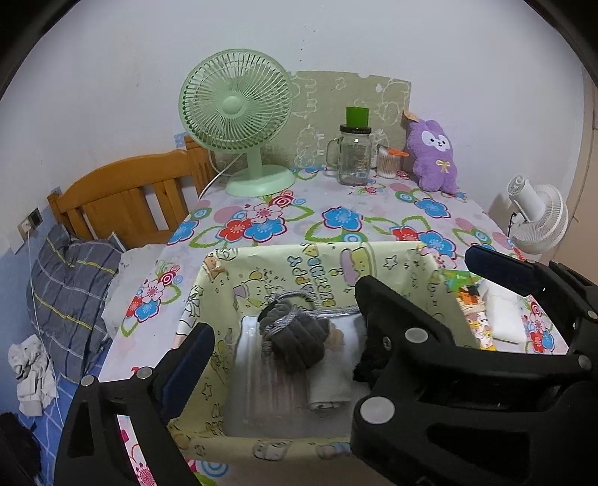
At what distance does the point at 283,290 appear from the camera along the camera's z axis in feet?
0.691

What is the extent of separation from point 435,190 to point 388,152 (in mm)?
156

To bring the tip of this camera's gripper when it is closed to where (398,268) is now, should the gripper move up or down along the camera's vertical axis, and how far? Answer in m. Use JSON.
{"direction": "up", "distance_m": 0.028}

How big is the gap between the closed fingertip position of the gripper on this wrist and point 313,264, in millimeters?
73

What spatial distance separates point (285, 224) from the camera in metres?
0.398

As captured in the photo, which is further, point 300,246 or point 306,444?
point 300,246

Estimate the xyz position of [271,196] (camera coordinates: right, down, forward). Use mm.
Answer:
(-65, -142, 485)

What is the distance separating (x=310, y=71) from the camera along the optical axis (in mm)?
442

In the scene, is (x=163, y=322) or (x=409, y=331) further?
(x=163, y=322)

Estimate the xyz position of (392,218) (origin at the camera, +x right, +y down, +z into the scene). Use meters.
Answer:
(0.171, -0.079, 0.401)

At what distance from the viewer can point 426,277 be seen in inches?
6.83

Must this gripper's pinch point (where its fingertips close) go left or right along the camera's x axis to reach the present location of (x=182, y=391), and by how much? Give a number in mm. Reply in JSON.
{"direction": "left", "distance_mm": 48}

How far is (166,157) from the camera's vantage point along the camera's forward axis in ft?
1.789

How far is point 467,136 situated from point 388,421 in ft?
2.699

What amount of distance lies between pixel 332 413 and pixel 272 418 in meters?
0.051

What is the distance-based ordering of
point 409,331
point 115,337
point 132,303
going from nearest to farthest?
point 409,331 < point 115,337 < point 132,303

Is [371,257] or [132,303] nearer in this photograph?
[371,257]

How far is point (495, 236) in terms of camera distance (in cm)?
35.7

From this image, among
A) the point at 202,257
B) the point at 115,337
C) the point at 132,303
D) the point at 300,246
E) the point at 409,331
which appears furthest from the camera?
the point at 202,257

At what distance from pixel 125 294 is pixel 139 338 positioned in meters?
0.231

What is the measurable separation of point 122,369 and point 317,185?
0.515 m

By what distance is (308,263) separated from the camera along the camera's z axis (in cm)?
19.4

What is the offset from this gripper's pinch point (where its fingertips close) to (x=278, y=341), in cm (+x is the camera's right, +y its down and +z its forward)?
(-1.7, 2.7, 4.0)

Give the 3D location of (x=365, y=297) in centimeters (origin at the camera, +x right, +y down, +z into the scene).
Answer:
(2.8, 1.6, 9.7)

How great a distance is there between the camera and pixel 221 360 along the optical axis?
0.555 ft

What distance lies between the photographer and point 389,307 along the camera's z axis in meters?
0.081

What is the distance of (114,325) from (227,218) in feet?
1.114
